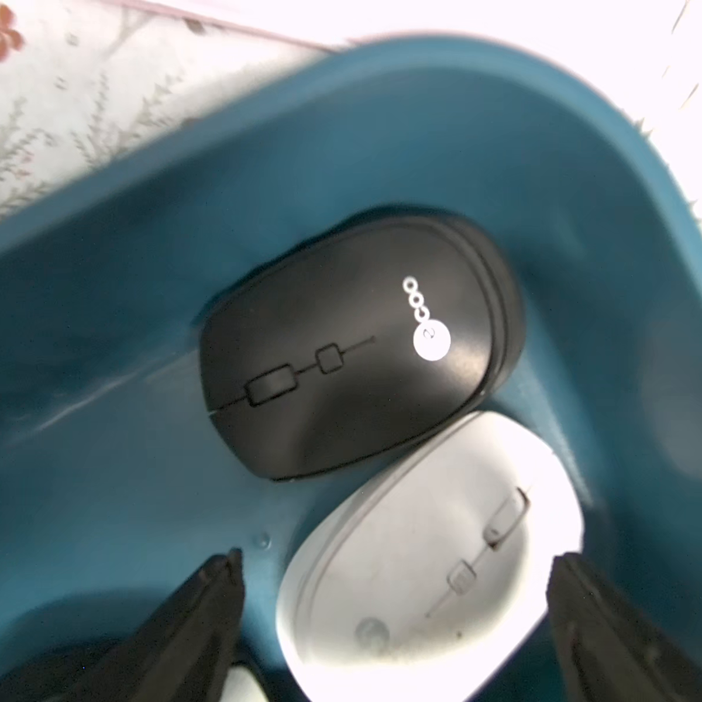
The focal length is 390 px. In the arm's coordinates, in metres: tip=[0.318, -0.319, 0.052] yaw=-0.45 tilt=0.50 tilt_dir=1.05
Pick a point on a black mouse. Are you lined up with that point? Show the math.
Black mouse: at (361, 342)
Where the gripper would land: (388, 564)
Offset right in the image ≈ -0.007 m
Offset up in the image ≈ 0.053 m
Image right, in the arm's axes = (cos(yaw), sin(yaw)) = (cos(-0.45), sin(-0.45)) = (0.900, -0.435)
Image up, in the arm's axes = (-sin(yaw), cos(yaw)) = (0.435, 0.900)
Move = offset right × image right + offset up × image up = -0.007 × (0.900, -0.435) + 0.053 × (0.435, 0.900) = (0.017, 0.051) m
Goal = tip + move = (0.318, -0.319) + (0.017, 0.051) = (0.335, -0.268) m
Distance to move = √(0.017² + 0.051²) = 0.054 m
Lined up (within 0.02 m)? 0.054 ≥ 0.02, so no
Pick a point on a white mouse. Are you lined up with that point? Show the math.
White mouse: at (411, 601)
Where the gripper would land: (388, 564)
Offset right in the image ≈ 0.005 m
Offset up in the image ≈ -0.009 m
Image right, in the arm's axes = (cos(yaw), sin(yaw)) = (cos(-0.45), sin(-0.45)) = (0.900, -0.435)
Image up, in the arm's axes = (-sin(yaw), cos(yaw)) = (0.435, 0.900)
Move = offset right × image right + offset up × image up = 0.005 × (0.900, -0.435) + (-0.009) × (0.435, 0.900) = (0.001, -0.010) m
Goal = tip + move = (0.318, -0.319) + (0.001, -0.010) = (0.319, -0.329) m
Distance to move = √(0.001² + (-0.010)²) = 0.010 m
Lined up (within 0.02 m)? 0.010 < 0.02, so yes
